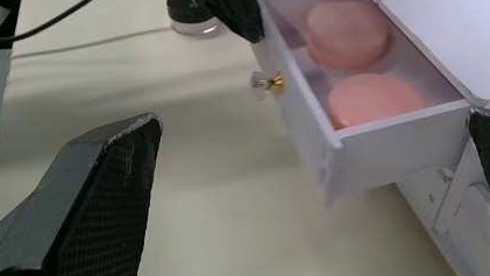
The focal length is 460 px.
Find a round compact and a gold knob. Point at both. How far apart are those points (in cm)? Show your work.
Round compact: pixel (363, 99), depth ≈ 25.6 cm
Gold knob: pixel (265, 85), depth ≈ 26.9 cm
Difference across the image ≈ 5.5 cm
Depth difference = 26.9 − 25.6 = 1.3 cm
Total distance = √(difference across the image² + depth difference²) = √(5.5² + 1.3²) = 5.7 cm
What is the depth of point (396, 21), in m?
0.271
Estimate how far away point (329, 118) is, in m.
0.254
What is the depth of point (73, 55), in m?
0.445
